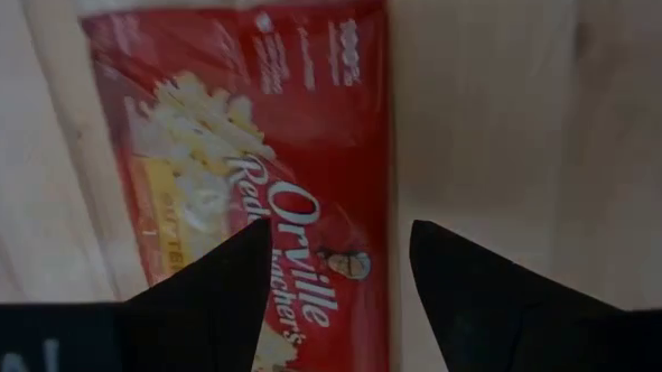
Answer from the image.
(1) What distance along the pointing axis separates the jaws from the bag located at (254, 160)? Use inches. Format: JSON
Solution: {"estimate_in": 0.5}
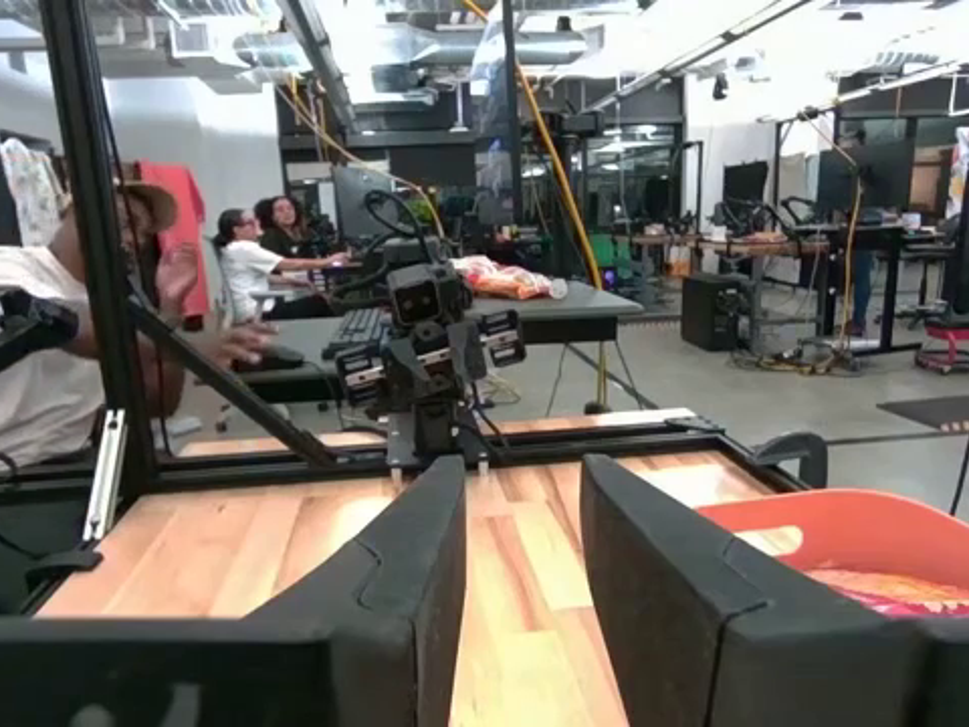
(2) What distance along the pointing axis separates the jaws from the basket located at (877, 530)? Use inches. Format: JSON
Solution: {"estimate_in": 10.5}
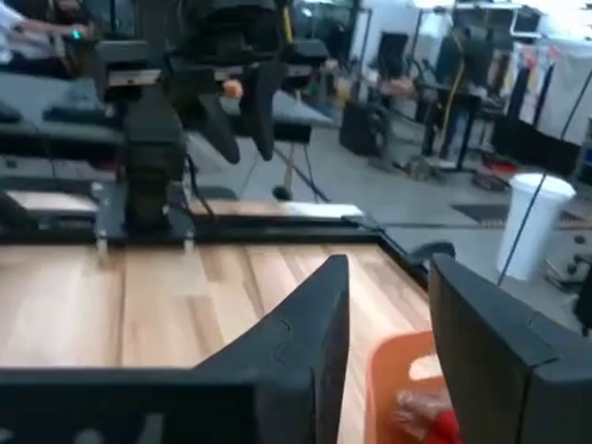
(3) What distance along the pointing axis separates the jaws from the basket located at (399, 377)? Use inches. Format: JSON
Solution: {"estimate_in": 6.3}
